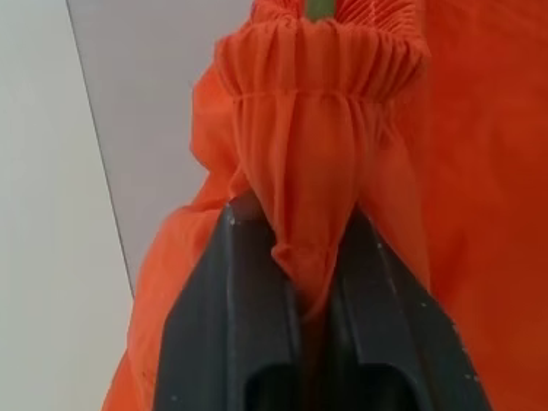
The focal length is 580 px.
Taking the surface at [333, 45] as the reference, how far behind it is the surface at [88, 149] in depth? About 32.3 centimeters
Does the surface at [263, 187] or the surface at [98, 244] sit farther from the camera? The surface at [98, 244]
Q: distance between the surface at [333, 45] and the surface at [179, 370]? About 4.1 centimeters
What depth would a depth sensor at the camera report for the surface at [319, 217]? About 7.0 centimeters
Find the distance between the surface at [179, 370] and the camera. About 6.2 centimeters
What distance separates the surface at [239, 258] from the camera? About 6.8 centimeters
